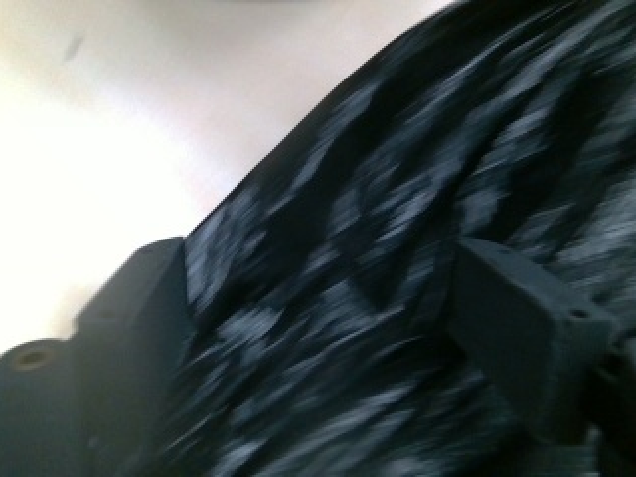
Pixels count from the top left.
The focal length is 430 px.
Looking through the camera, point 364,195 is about 151 mm away.
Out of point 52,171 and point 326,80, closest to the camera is point 52,171.
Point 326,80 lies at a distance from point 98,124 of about 94 mm.
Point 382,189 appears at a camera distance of 152 mm.
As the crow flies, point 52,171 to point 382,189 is 121 mm.
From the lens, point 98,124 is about 162 mm away.
